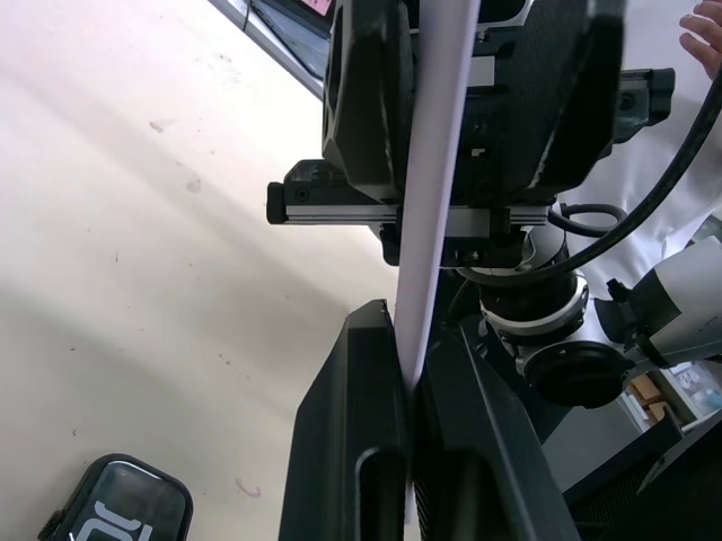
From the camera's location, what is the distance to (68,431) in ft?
0.506

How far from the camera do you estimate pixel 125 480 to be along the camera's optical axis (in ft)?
0.493

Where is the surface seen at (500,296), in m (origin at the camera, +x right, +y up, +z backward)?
(0.084, -0.016, -0.264)

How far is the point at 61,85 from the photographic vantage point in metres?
0.257

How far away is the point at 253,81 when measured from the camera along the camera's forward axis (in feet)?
1.471

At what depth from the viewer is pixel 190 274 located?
237mm

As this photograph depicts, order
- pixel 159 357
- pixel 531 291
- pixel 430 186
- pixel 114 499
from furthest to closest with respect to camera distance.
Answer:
pixel 531 291 > pixel 159 357 > pixel 114 499 > pixel 430 186

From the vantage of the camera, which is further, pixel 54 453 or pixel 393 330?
pixel 54 453

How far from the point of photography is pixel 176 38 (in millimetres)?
393

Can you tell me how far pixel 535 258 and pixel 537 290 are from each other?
0.027 meters

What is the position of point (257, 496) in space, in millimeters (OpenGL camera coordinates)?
(-43, -96, -187)

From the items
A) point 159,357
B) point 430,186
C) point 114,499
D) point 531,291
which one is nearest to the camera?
point 430,186

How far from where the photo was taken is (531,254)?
23.6 centimetres

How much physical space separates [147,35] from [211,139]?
118mm

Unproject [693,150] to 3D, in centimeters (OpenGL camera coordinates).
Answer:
(11.0, 3.9, -14.4)

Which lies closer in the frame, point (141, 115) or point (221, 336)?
point (221, 336)

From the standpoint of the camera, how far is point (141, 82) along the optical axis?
0.315 metres

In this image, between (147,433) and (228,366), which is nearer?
(147,433)

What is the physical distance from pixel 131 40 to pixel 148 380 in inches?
11.26

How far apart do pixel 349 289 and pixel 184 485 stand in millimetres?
190

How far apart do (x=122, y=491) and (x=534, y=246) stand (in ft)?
0.692

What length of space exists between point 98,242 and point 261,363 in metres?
0.098

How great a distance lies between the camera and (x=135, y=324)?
0.646 ft
